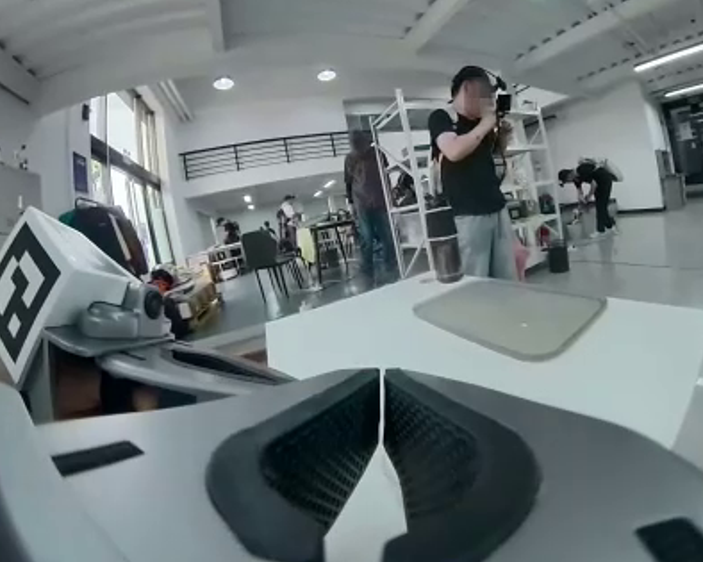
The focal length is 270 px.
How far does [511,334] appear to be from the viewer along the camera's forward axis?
410 millimetres

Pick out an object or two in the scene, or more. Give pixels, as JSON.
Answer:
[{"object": "white rack", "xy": [402, 177]}]

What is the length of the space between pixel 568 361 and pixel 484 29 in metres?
3.73

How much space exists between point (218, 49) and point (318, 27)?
996 mm

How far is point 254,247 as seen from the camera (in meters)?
2.97

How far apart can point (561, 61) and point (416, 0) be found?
2963 mm

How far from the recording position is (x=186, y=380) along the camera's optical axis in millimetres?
128

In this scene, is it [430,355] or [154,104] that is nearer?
[430,355]

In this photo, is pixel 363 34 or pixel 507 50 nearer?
pixel 363 34

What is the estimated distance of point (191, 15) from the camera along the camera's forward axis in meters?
1.45

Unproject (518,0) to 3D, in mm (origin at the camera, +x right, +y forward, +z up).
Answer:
(1647, 1542, 2830)

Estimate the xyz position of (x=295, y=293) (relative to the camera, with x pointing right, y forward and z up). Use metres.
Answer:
(-0.705, 3.425, -0.163)

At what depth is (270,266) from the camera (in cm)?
303.4

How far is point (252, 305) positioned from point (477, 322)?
124.28 inches

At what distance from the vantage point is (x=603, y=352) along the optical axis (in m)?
0.29

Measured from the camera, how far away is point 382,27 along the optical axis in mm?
2089

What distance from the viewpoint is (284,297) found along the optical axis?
335.7cm

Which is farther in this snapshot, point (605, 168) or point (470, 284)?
point (605, 168)
